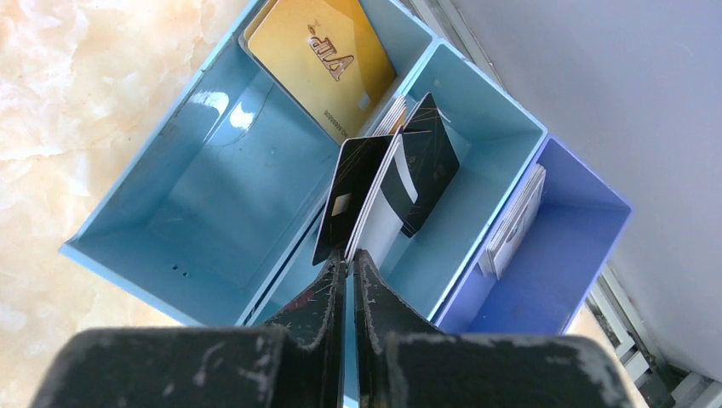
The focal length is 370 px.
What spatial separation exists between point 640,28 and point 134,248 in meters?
0.281

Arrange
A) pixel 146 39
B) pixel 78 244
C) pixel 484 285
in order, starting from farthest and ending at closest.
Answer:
pixel 484 285 → pixel 146 39 → pixel 78 244

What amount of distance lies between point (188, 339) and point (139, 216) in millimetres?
185

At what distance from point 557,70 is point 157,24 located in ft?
0.856

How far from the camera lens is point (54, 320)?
205 millimetres

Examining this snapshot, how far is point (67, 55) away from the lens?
198 mm

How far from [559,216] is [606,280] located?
16.7 cm

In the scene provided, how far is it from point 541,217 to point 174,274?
9.04 inches

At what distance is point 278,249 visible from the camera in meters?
0.223

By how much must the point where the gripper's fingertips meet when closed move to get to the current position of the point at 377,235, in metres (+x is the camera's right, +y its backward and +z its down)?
(0.011, -0.012, -0.008)

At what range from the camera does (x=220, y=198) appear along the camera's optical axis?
219mm

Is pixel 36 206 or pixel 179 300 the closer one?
pixel 179 300

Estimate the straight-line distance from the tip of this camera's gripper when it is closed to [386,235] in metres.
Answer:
0.028

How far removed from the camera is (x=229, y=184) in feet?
0.722

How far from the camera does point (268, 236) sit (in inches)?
8.94

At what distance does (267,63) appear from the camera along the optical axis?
0.538 feet

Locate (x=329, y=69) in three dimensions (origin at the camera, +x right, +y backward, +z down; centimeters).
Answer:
(-1.6, -18.3, -6.8)

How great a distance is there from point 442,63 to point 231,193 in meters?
0.140

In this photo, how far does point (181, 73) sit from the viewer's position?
21.2 cm

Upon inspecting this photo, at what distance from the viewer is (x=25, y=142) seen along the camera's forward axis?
19.6cm

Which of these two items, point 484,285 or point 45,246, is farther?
point 484,285

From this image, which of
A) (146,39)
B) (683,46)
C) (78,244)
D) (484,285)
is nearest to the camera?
(78,244)

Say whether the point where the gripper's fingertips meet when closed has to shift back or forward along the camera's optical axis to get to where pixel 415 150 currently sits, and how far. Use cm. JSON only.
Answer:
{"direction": "forward", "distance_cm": 3.4}

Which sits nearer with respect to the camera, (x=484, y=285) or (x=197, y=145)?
(x=197, y=145)

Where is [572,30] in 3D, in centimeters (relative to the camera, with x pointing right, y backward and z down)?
(13.3, -23.0, -11.1)

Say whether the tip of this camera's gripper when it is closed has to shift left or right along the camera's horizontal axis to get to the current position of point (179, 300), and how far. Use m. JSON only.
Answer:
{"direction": "left", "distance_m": 0.072}

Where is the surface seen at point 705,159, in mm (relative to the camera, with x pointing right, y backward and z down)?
(198, -210, -27)
